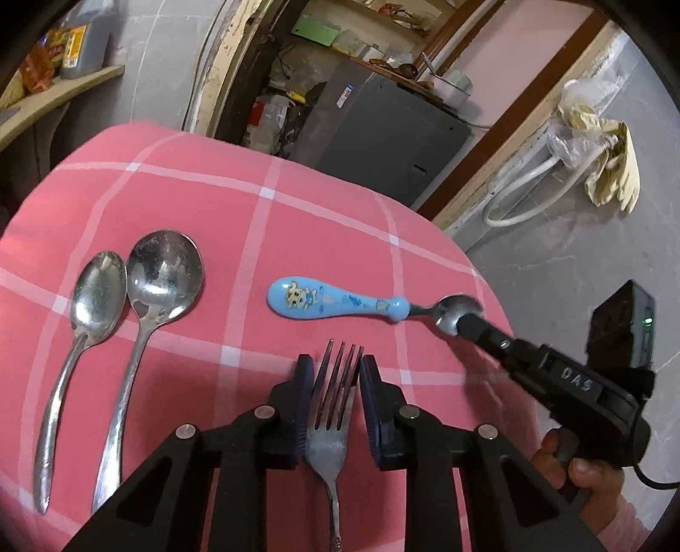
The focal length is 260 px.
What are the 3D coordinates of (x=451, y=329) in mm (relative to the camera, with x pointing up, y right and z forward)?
(-23, 82, 173)

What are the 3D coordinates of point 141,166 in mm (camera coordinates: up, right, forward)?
(89, -133, 126)

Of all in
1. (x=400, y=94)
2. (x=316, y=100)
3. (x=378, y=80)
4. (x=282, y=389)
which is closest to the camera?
(x=282, y=389)

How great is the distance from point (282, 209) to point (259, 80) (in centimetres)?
121.8

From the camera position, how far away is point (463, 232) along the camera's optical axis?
0.711 meters

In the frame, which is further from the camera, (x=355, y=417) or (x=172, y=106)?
(x=172, y=106)

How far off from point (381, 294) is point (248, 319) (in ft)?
0.287

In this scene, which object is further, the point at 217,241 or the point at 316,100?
the point at 316,100

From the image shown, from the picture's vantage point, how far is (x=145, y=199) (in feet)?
0.390

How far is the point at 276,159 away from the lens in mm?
204

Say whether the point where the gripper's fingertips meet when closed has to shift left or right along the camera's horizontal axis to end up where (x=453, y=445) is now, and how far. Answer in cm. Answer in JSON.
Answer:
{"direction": "right", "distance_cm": 3.6}

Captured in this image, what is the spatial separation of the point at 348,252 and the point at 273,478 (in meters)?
0.139

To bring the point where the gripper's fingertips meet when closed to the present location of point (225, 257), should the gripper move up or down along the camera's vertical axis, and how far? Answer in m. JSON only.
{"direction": "up", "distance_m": 0.055}

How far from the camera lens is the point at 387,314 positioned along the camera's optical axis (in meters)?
0.158

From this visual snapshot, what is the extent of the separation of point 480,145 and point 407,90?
33.1 cm

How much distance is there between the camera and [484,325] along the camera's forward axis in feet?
0.511

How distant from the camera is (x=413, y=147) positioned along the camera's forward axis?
0.849 m

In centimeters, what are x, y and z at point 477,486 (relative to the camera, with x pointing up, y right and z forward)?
(-5.3, 3.9, 5.0)

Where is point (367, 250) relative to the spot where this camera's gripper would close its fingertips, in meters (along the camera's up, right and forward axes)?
(0.067, 0.022, 0.050)

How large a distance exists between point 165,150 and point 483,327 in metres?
0.263

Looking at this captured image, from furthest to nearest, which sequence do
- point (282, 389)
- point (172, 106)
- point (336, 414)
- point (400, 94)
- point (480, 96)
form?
1. point (480, 96)
2. point (400, 94)
3. point (172, 106)
4. point (336, 414)
5. point (282, 389)

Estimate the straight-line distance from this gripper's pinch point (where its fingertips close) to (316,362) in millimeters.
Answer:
10

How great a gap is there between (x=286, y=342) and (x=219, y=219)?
81 mm

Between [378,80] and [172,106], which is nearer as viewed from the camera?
[172,106]

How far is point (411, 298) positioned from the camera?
182 mm

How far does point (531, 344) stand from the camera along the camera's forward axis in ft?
0.376

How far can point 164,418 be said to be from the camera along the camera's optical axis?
8.5 cm
